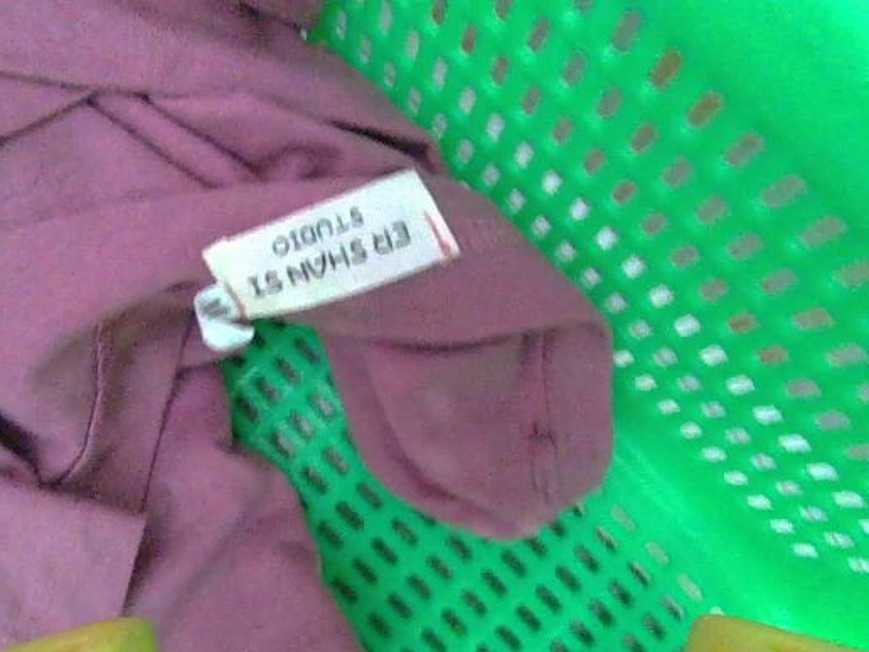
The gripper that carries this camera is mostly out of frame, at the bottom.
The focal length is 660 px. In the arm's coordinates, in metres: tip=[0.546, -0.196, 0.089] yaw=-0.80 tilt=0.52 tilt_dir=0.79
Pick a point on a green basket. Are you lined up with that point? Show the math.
Green basket: at (731, 167)
Spot straight below the gripper: (422, 565)
Gap right in the picture: about 0.041 m
Gap up in the picture: about 0.065 m
Picture right, in the arm's axes = (cos(yaw), sin(yaw)) = (cos(-0.80), sin(-0.80)) = (0.697, -0.717)
Picture up, in the arm's axes = (-sin(yaw), cos(yaw)) = (0.717, 0.697)
Move = gap right * picture right + gap up * picture up = 0.041 * (0.697, -0.717) + 0.065 * (0.717, 0.697) = (0.075, 0.016) m
Goal = tip + move = (0.546, -0.196) + (0.075, 0.016) = (0.621, -0.180) m
Distance to move = sqrt(0.075^2 + 0.016^2) = 0.077 m
Lined up (within 0.02 m)? 0.077 >= 0.02, so no
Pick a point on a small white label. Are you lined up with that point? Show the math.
Small white label: at (374, 235)
Spot straight below the gripper: (422, 565)
Gap right in the picture: about -0.008 m
Gap up in the picture: about 0.064 m
Picture right, in the arm's axes = (cos(yaw), sin(yaw)) = (cos(-0.80), sin(-0.80)) = (0.697, -0.717)
Picture up, in the arm's axes = (-sin(yaw), cos(yaw)) = (0.717, 0.697)
Move = gap right * picture right + gap up * picture up = -0.008 * (0.697, -0.717) + 0.064 * (0.717, 0.697) = (0.040, 0.050) m
Goal = tip + move = (0.546, -0.196) + (0.040, 0.050) = (0.586, -0.146) m
Distance to move = sqrt(0.040^2 + 0.050^2) = 0.064 m
Lined up (within 0.02 m)? 0.064 >= 0.02, so no
